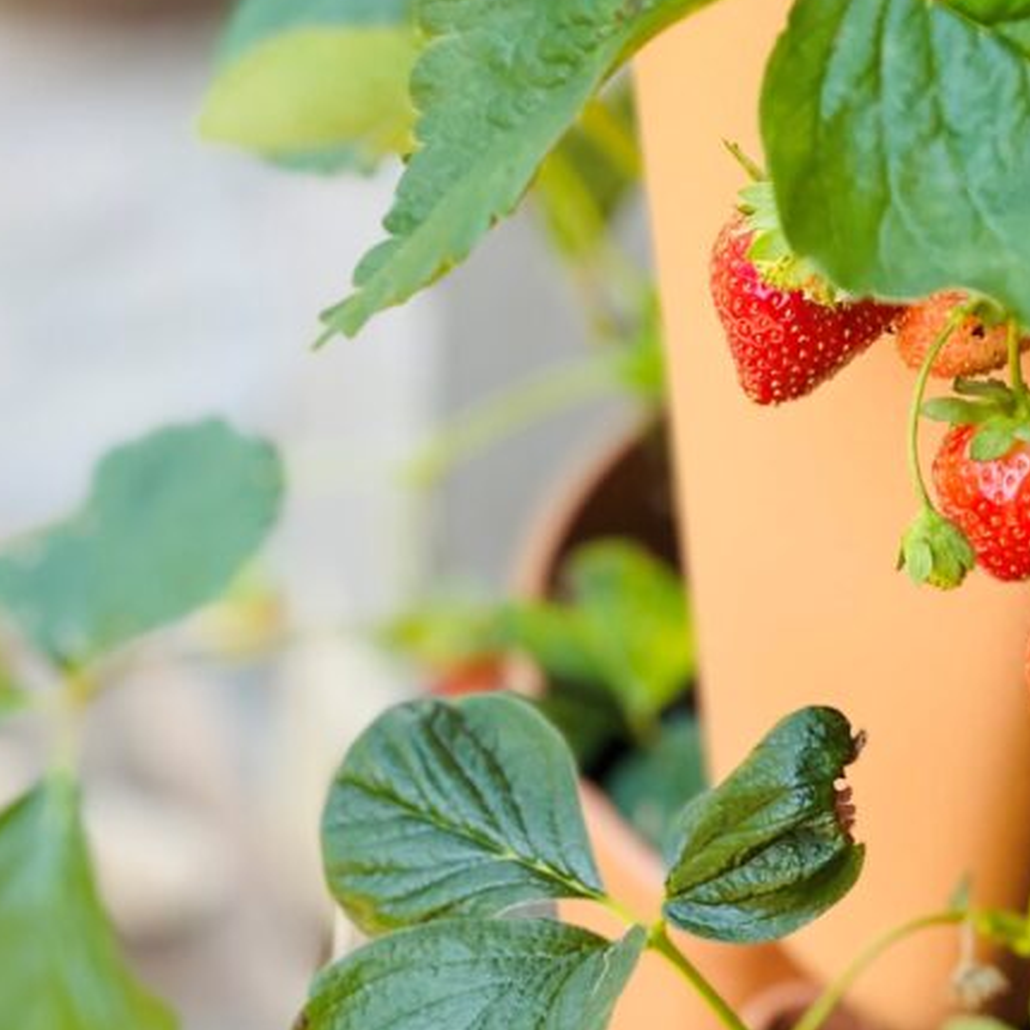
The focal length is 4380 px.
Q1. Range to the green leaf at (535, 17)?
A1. ~55.1 cm

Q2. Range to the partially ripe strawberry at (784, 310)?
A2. ~59.4 cm

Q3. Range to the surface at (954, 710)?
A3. ~65.4 cm

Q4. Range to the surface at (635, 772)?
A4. ~83.7 cm

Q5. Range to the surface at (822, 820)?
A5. ~62.0 cm

